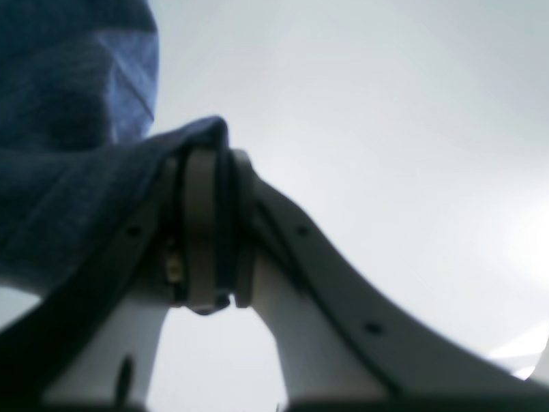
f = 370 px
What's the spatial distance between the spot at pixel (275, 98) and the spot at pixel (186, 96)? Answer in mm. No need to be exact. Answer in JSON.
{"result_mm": 56}

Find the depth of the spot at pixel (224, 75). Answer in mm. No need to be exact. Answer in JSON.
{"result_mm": 210}

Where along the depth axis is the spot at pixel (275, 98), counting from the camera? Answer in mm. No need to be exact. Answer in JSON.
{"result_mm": 229}

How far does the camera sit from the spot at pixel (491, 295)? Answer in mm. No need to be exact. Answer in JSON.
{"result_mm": 373}

